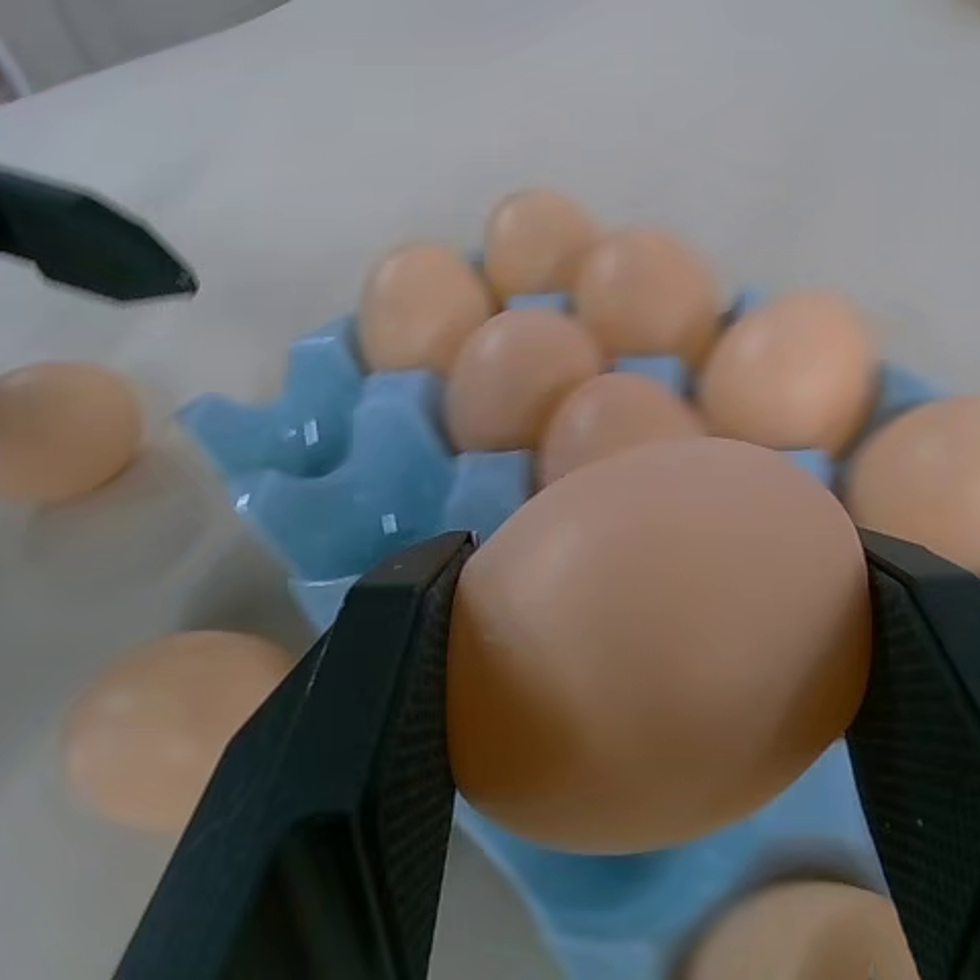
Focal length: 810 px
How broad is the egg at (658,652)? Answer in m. ~0.043 m
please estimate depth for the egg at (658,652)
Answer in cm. ~7.7 cm
